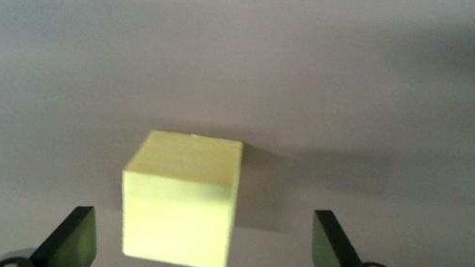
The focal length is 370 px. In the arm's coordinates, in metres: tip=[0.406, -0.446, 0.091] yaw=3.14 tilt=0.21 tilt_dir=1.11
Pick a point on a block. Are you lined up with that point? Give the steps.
Block: at (180, 199)
Spot straight below the gripper: (218, 172)
Gap right in the image ≈ -0.021 m
Gap up in the image ≈ -0.012 m
Image right, in the arm's axes = (cos(yaw), sin(yaw)) = (cos(3.14), sin(3.14)) = (-1.000, 0.002)
Image up, in the arm's axes = (-sin(yaw), cos(yaw)) = (-0.002, -1.000)
Move = gap right * image right + gap up * image up = -0.021 * (-1.000, 0.002) + (-0.012) * (-0.002, -1.000) = (0.021, 0.012) m
New position = tip + move = (0.406, -0.446) + (0.021, 0.012) = (0.427, -0.434) m
Length of the move = sqrt(0.021^2 + 0.012^2) = 0.024 m
Lined up (within 0.02 m)? 0.024 >= 0.02, so no
